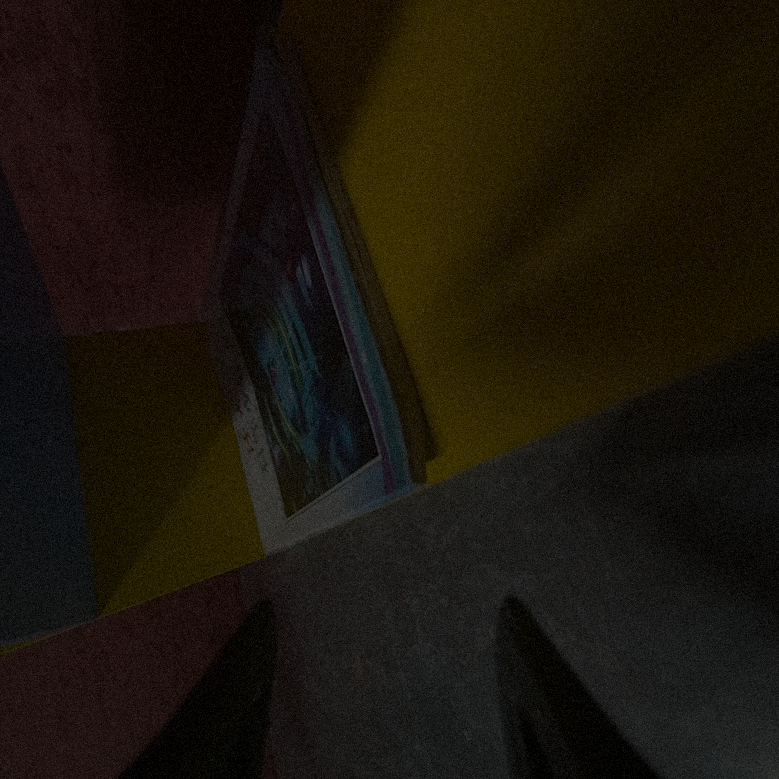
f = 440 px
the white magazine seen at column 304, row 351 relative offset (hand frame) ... Left: 33 millimetres; up: 6 millimetres; forward: 127 millimetres.
